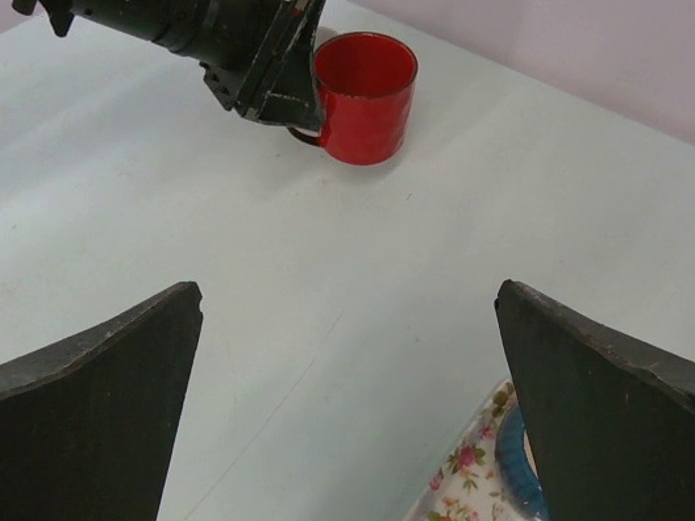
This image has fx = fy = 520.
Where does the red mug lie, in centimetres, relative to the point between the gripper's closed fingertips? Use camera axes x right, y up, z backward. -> (1.3, 17.0, -32.2)
